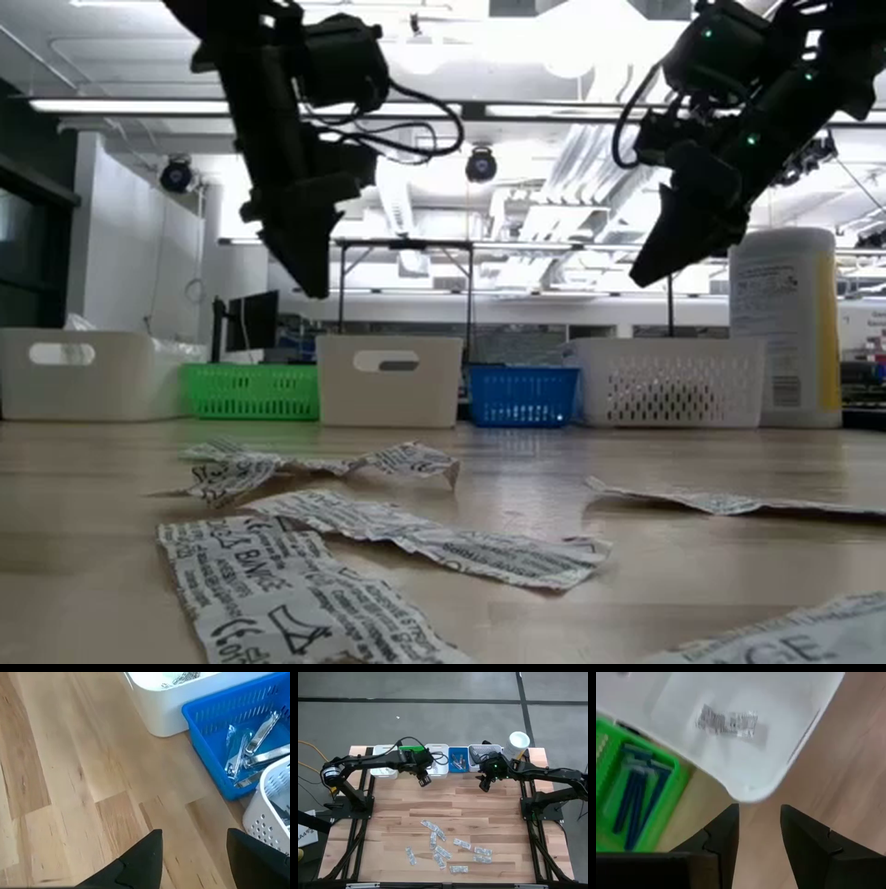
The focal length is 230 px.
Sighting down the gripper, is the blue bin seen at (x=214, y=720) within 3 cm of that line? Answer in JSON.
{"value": false}
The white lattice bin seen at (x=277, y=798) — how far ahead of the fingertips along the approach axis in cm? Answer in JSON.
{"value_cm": 13.6}
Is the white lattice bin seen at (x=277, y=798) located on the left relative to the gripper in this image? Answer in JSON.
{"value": false}
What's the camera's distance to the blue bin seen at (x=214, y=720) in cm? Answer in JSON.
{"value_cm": 27.1}
